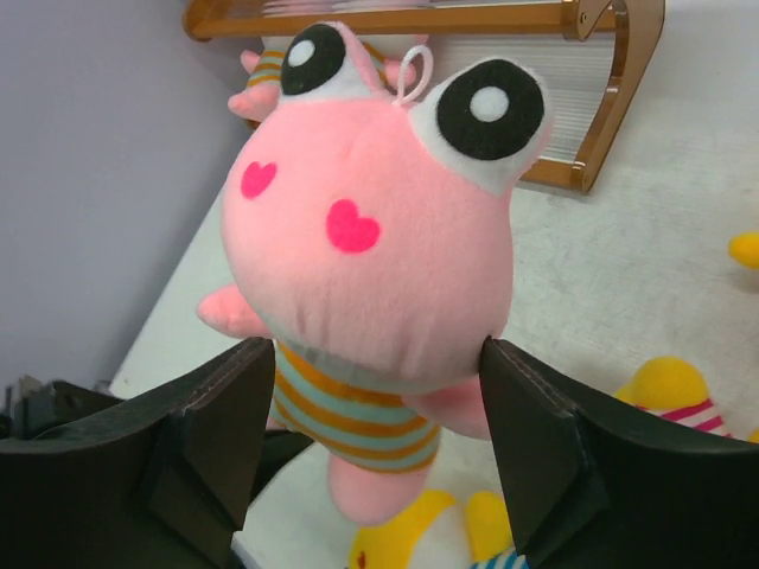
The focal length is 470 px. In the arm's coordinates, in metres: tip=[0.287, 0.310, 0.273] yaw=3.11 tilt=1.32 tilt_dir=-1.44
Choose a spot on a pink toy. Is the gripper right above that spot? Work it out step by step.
Pink toy: pixel (368, 231)
Going straight down, the gripper lands at: (367, 341)
Error right in the picture: about 0.021 m
Error up in the picture: about 0.018 m
Picture right, in the arm's axes = (cos(yaw), sin(yaw)) = (cos(3.11), sin(3.11)) = (-1.000, 0.032)
Picture up, in the arm's axes = (-sin(yaw), cos(yaw)) = (-0.032, -1.000)
Move = error right * picture right + error up * picture up = 0.021 * (-1.000, 0.032) + 0.018 * (-0.032, -1.000) = (-0.022, -0.017) m
Goal = tip + move = (0.287, 0.310) + (-0.022, -0.017) = (0.265, 0.293) m
Distance to move = sqrt((-0.022)^2 + (-0.017)^2) = 0.028 m
Lined up (within 0.02 m)? 0.028 >= 0.02, so no
